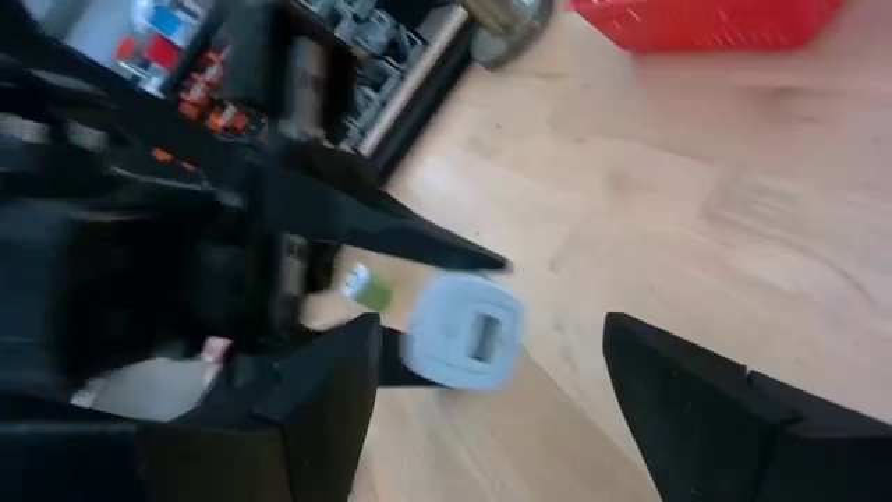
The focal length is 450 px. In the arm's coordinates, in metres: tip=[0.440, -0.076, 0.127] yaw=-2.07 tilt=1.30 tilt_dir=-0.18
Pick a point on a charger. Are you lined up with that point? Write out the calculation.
Charger: at (468, 333)
Where the gripper would land if lowered straight down: (722, 463)
Error right in the image ≈ -0.010 m
Error up in the image ≈ 0.005 m
Image right, in the arm's axes = (cos(yaw), sin(yaw)) = (cos(-2.07), sin(-2.07)) = (-0.479, -0.878)
Image up, in the arm's axes = (-sin(yaw), cos(yaw)) = (0.878, -0.479)
Move = error right · image right + error up · image up = -0.010 · (-0.479, -0.878) + 0.005 · (0.878, -0.479) = (0.009, 0.006) m
Goal = tip + move = (0.440, -0.076) + (0.009, 0.006) = (0.449, -0.070) m
Length of the move = √(0.009² + 0.006²) = 0.011 m
Lined up (within 0.02 m)? 0.011 < 0.02, so yes
